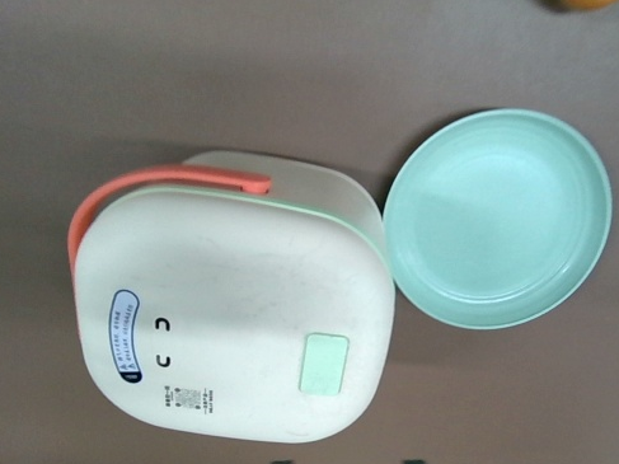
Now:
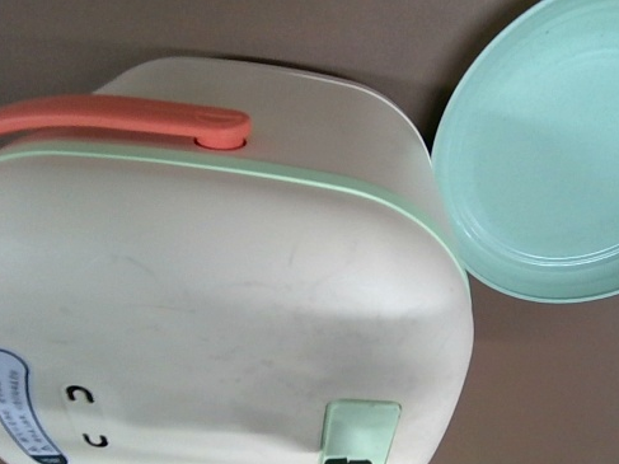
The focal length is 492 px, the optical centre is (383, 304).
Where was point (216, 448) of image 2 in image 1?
[236, 367]
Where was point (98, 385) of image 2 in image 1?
[175, 317]
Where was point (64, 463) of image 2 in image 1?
[139, 379]
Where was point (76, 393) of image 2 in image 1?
[161, 323]
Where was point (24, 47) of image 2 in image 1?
[123, 144]
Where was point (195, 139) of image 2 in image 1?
[240, 186]
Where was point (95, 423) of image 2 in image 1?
[166, 346]
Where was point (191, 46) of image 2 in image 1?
[230, 146]
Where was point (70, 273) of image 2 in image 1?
[176, 246]
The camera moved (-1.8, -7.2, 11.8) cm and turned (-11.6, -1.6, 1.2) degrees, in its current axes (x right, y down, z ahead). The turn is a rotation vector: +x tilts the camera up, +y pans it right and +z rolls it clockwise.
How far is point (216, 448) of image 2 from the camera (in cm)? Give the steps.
Same point in image 1: (236, 367)
Lens distortion: small
Without the rotation = (236, 367) rotated by (11.6, 1.6, -1.2) degrees = (252, 270)
Disparity in y = 270 - 448 = -178 px
Pixels from centre = 270 - 304 = -34 px
Depth = (focal length × move down - pixels from centre × move ahead) / disparity = (492 × (-7.2) - (-34) × 11.8) / (-178) = (-3542.4 - (-401.2)) / (-178) = -3141.2 / (-178) = 17.6 cm
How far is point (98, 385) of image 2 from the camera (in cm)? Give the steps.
Same point in image 1: (175, 317)
Lens distortion: small
Without the rotation = (175, 317) rotated by (11.6, 1.6, -1.2) degrees = (187, 221)
Disparity in y = 221 - 385 = -164 px
Pixels from centre = 221 - 304 = -83 px
Depth = (focal length × move down - pixels from centre × move ahead) / disparity = (492 × (-7.2) - (-83) × 11.8) / (-164) = (-3542.4 - (-979.4)) / (-164) = -2563 / (-164) = 15.6 cm
